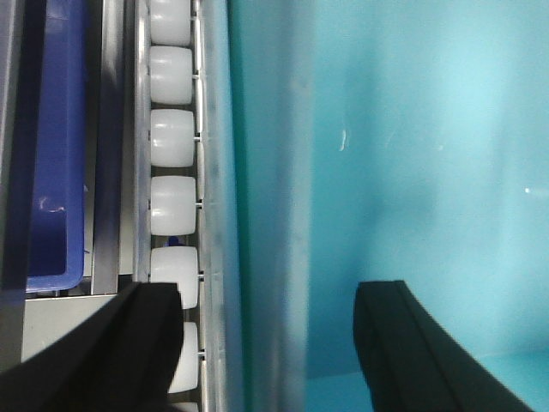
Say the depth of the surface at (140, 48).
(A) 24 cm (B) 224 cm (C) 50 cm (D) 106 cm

A

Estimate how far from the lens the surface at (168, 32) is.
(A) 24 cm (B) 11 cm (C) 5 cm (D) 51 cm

A

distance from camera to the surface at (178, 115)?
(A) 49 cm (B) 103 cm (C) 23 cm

C

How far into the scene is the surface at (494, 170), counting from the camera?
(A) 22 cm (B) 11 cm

A

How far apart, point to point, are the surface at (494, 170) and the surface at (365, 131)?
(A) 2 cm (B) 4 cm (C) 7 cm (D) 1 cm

C

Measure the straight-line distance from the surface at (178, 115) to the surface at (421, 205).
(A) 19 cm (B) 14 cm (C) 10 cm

B

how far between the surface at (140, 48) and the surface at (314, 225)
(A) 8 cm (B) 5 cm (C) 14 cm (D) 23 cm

C

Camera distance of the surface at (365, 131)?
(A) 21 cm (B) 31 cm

A

